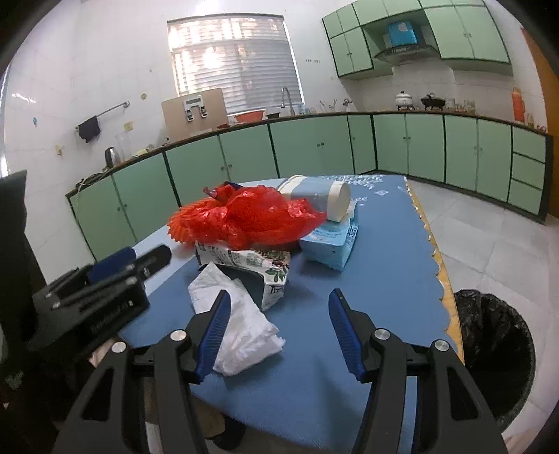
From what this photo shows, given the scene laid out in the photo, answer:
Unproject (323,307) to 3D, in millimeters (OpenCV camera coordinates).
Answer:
(39, 61, 181)

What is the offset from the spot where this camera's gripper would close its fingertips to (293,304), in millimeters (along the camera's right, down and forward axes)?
(12, 24, 62)

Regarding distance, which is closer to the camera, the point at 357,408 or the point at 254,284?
the point at 357,408

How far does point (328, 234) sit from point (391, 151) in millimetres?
2447

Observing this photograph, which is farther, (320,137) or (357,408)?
(320,137)

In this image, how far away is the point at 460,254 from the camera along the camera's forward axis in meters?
0.856

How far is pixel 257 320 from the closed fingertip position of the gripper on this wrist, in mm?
32

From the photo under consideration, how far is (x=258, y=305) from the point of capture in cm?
19.5

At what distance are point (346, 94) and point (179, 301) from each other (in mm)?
3231

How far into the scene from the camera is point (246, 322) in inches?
5.66

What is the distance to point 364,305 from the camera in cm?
17.2

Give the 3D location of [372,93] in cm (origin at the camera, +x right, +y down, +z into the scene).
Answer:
(132.9, -209.2, 236.1)

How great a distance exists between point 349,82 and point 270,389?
3415mm

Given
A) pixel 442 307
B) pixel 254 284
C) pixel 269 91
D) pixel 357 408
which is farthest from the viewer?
pixel 269 91

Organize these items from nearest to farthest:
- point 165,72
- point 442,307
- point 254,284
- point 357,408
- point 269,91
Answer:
1. point 357,408
2. point 442,307
3. point 254,284
4. point 165,72
5. point 269,91

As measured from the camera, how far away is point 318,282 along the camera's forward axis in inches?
8.33

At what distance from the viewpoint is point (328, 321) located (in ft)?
0.542

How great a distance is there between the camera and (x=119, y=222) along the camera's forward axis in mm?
1320

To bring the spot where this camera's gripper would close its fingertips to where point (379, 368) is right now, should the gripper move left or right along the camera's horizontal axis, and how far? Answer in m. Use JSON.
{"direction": "right", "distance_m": 0.033}

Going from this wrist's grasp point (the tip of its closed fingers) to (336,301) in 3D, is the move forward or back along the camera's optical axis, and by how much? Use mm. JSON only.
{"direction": "back", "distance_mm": 26}

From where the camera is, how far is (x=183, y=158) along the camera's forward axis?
1.419m

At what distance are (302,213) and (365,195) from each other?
26.2 centimetres

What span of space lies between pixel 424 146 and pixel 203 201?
2.266 m

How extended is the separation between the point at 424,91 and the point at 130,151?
3.291 m

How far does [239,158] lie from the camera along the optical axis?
1.621 m

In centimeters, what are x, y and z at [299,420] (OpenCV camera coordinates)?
(1.2, 11.2, 9.6)

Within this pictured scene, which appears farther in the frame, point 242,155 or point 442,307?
point 242,155
